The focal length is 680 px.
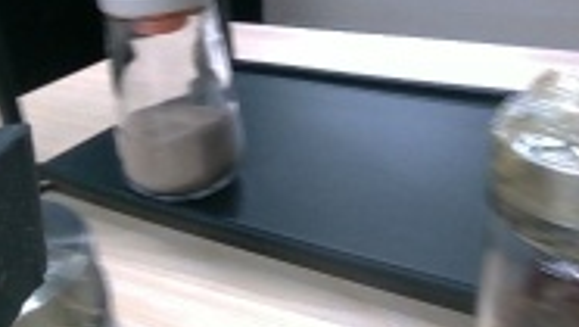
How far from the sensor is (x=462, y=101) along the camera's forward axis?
48.8cm

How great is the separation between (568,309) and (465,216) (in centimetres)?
16.7

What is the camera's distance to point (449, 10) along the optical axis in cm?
188.3

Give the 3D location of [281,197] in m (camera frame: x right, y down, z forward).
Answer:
(-0.004, 0.019, 0.388)

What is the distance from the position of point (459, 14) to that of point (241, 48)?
132.9cm

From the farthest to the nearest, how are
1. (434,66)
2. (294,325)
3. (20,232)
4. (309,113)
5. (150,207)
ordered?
(434,66) → (309,113) → (150,207) → (294,325) → (20,232)

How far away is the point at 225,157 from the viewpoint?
39.2cm

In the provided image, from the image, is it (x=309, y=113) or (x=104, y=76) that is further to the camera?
(x=104, y=76)

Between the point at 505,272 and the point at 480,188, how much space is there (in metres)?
0.197

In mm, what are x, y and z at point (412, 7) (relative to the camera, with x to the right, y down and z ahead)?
(357, -453, 1932)

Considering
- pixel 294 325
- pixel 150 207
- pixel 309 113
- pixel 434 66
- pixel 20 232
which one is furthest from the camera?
pixel 434 66

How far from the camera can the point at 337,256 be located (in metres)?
0.329

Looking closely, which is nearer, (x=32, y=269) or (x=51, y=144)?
(x=32, y=269)

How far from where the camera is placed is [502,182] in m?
0.180

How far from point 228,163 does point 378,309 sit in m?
0.129

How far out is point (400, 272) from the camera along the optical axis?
31.6 centimetres

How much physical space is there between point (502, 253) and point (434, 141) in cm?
25.7

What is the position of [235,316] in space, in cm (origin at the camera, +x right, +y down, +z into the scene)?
(-2.5, 7.0, 31.9)

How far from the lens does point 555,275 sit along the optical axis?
183 millimetres

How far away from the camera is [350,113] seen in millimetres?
484

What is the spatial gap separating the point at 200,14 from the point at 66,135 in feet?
0.738

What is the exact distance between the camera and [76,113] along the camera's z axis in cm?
57.7
